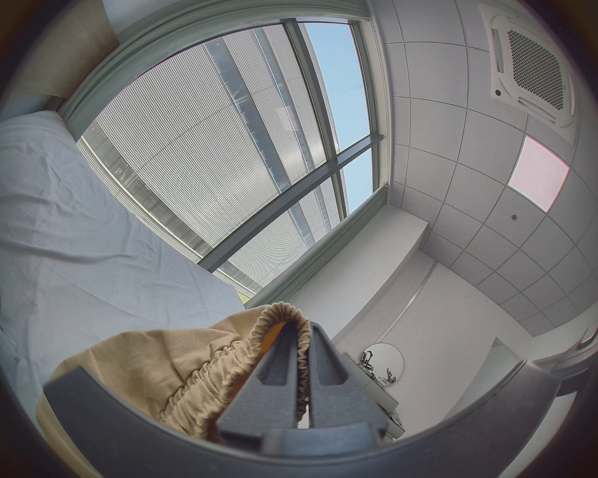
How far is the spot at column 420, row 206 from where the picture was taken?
2.069 m
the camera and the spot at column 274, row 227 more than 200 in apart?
no
